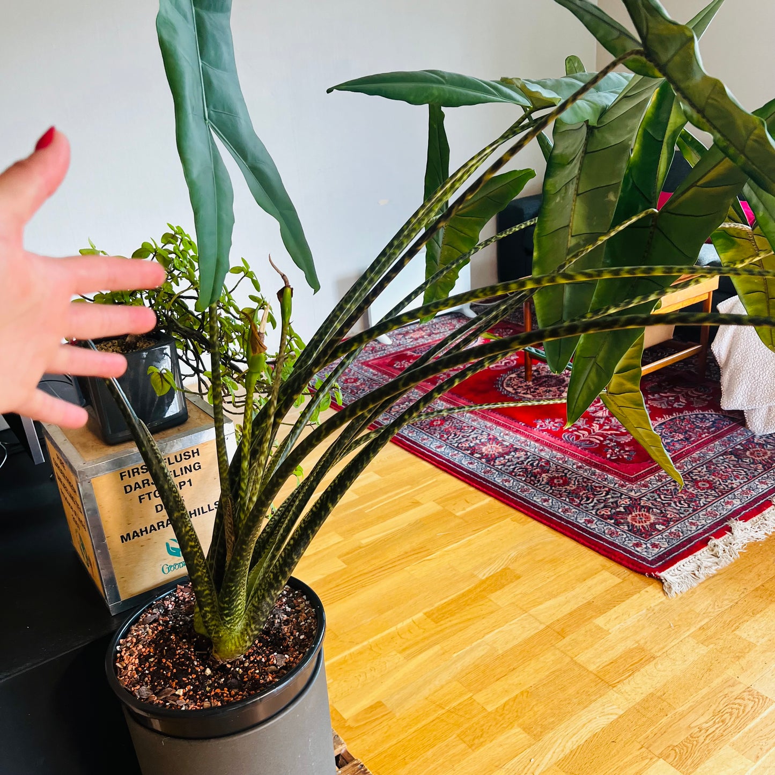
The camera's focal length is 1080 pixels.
> Depth to the wooden tea crate @ (134, 503), please. (in inches) A rough figure will do. Reply in plain English.
The wooden tea crate @ (134, 503) sits about 47 in away.
> Find the depth of the green leafy houseplant @ (191, 323). (in inches) A rough figure will do. Reply in plain English.
48 in from the camera.
> how far the green leafy houseplant @ (191, 323) from the small potted plant @ (177, 342)
(in inches) A rough figure will do. Reply in plain English.
Roughly 2 in in a straight line.
> Can you tell if the black plastic pot @ (139, 393) is more than 29 in away from the camera?
yes
> Please tell me whether the point at (101, 560) or the point at (412, 85) is farther from the camera. Reply in plain English.
The point at (101, 560), by depth.
> Depth reading at the small potted plant @ (177, 342) in inches? A rough figure will do. Reply in plain English.
Roughly 50 in.
> How far away from the viewer does the point at (762, 623) sit in inches? A rough figure will do. Reply in plain English.
I'd say 71 in.
> How far away from the viewer does the point at (186, 622) sit in inches? A rough figure will do. Reply in plain English.
That's 45 in.
